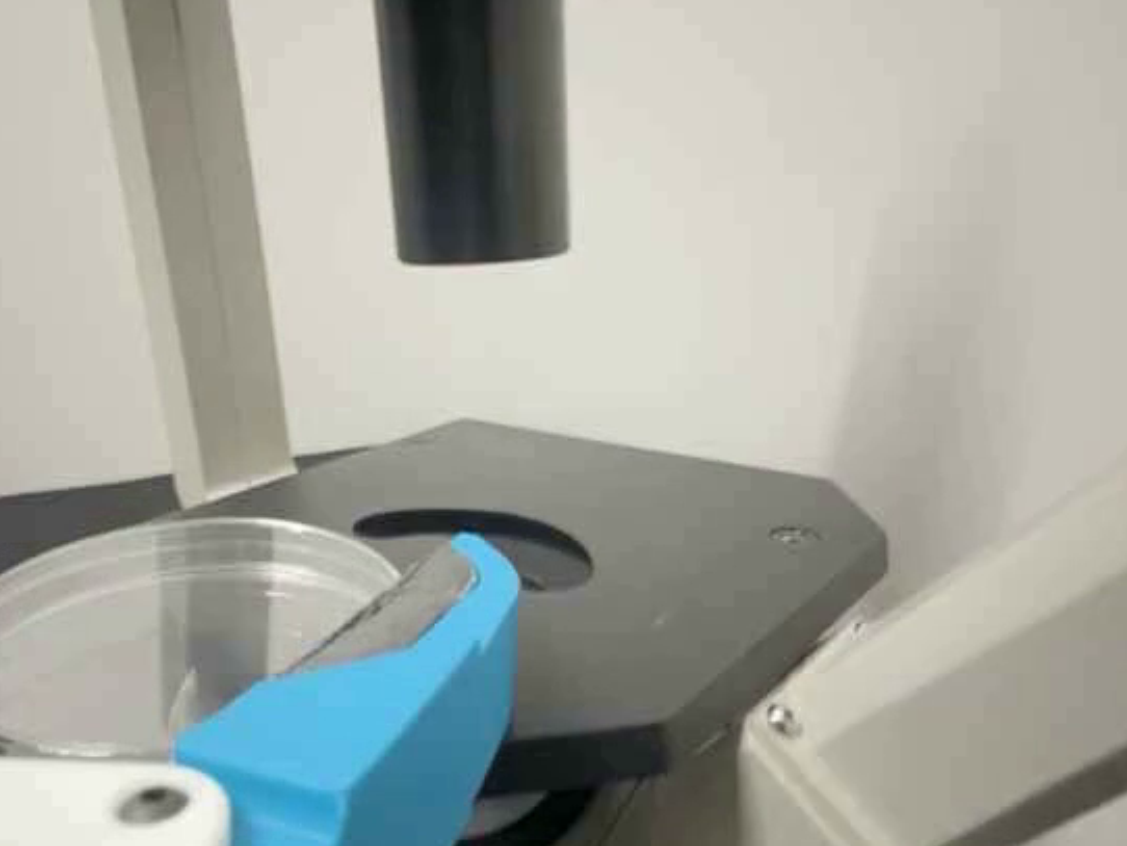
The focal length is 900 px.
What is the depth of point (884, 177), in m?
0.398
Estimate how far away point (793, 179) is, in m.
0.422
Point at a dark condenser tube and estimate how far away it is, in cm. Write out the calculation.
Pixel: (468, 111)
Endpoints: (384, 120), (563, 119)
Size in the image = sqrt((563 - 384)^2 + (120 - 119)^2) = 179 px
True size: about 4.5 cm
Depth = focal length * true size / size in the image = 900 * 4.5 / 179 = 22.6 cm
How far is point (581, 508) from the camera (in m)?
0.296
